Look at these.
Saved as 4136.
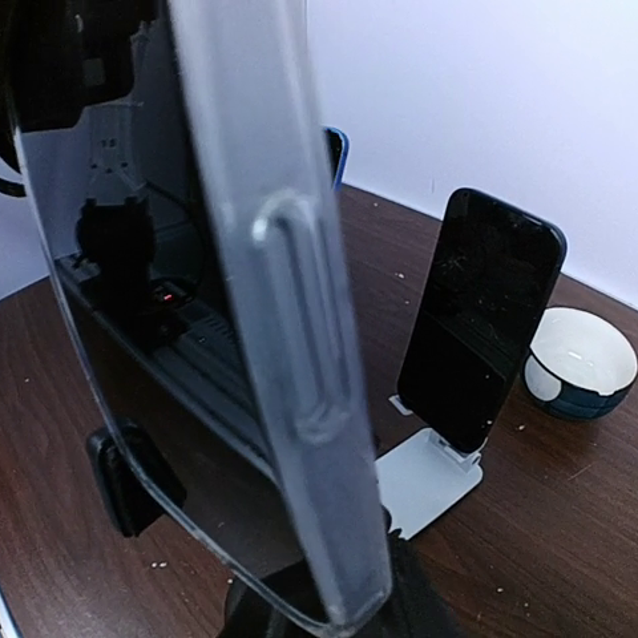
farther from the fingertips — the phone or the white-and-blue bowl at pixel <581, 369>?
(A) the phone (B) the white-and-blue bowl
(B) the white-and-blue bowl

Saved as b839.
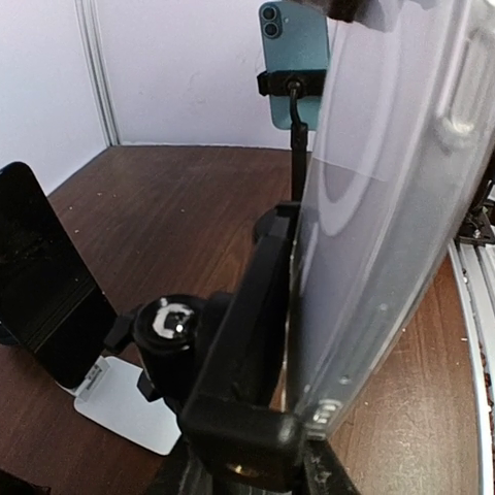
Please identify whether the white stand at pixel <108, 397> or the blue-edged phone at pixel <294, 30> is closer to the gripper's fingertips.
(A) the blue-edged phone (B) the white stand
(B) the white stand

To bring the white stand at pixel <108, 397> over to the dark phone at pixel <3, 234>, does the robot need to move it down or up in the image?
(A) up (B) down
(A) up

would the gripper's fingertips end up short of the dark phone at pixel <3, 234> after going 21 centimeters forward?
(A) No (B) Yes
(A) No

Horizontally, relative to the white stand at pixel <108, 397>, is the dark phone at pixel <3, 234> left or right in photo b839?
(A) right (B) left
(B) left

